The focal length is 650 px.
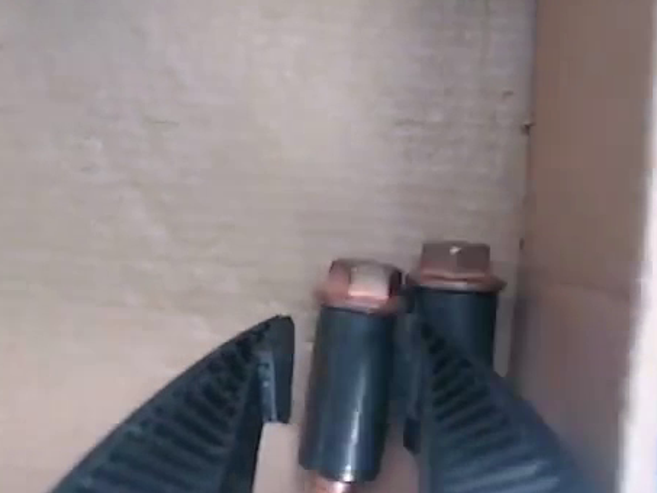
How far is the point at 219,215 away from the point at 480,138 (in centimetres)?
6.1

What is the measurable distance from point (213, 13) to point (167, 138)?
0.03 m

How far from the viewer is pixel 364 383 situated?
0.13 metres

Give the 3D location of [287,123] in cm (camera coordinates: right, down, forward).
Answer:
(-0.9, -2.8, 14.9)

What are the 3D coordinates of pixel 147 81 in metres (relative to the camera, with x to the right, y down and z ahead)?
(-0.041, -0.038, 0.153)

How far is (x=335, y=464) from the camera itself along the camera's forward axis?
0.417 feet

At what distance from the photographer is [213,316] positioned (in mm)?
150

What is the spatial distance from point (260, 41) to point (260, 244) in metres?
0.05

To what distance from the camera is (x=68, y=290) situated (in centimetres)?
15.6

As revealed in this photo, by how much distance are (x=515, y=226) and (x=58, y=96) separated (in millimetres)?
109

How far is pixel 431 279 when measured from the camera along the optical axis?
0.13 m

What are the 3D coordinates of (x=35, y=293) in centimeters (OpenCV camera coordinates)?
(-6.6, 1.1, 15.7)

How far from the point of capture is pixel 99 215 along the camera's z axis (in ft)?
0.51

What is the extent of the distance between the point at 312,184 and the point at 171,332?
0.150 ft

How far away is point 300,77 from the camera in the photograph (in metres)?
0.15

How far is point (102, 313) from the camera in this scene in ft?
0.51

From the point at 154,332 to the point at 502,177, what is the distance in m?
0.09

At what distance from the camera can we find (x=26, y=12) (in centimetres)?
15.8
